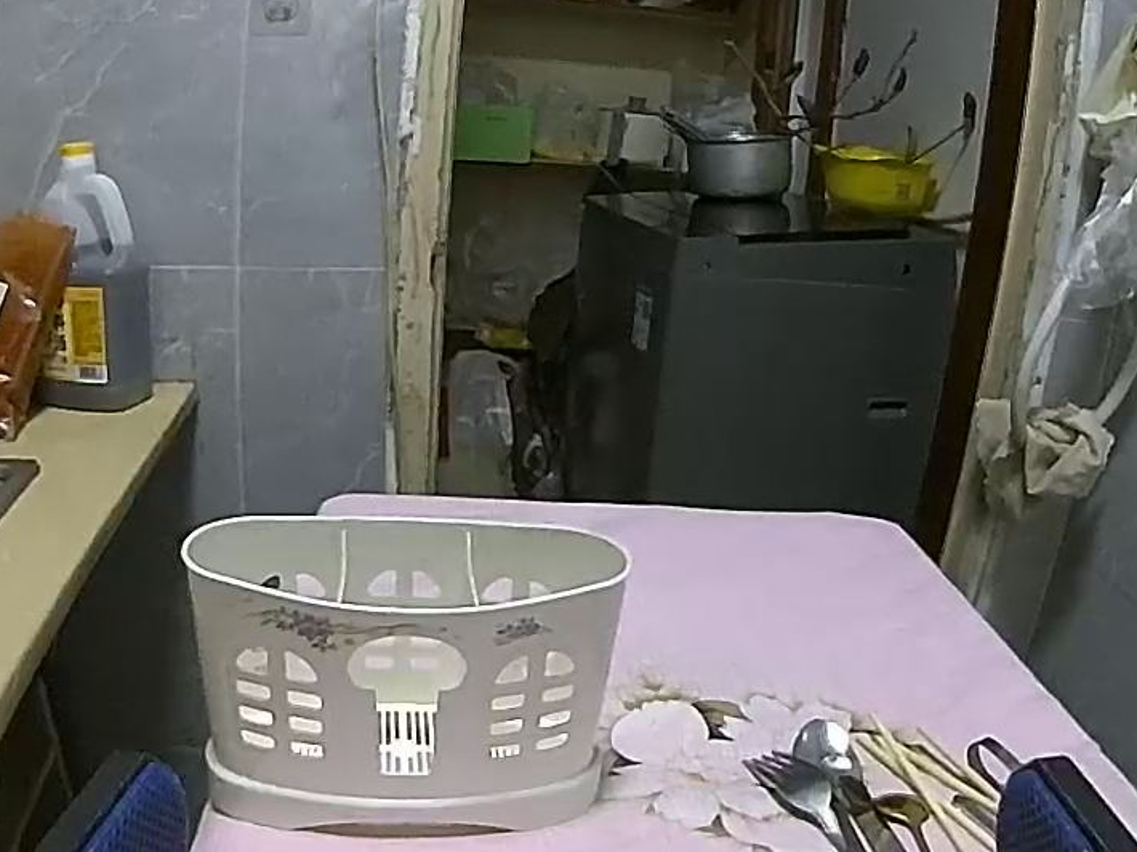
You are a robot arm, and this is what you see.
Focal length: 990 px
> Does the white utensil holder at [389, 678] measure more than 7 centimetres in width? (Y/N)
Y
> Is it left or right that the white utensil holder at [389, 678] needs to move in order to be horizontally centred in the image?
right
